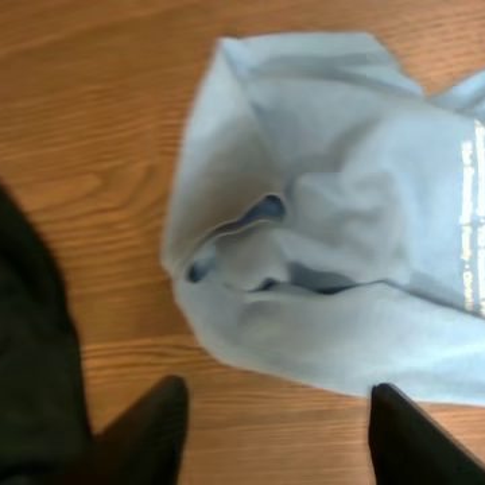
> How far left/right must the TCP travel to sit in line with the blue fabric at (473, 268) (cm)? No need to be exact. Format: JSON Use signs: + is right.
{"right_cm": 12}
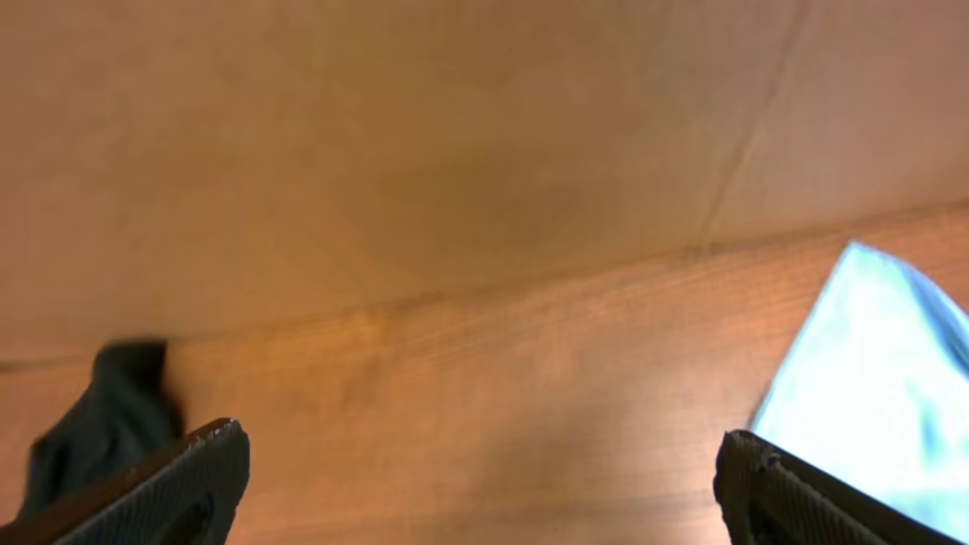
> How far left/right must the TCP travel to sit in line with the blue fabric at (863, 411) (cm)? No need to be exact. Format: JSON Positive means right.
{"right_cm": 23}
